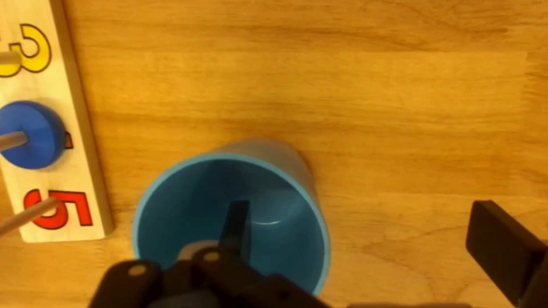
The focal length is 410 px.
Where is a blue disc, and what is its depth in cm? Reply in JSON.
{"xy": [25, 116], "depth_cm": 21.7}
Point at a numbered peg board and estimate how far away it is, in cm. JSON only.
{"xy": [10, 16], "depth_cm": 21.3}
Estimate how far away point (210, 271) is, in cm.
10.7
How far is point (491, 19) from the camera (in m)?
0.197
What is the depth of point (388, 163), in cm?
22.2
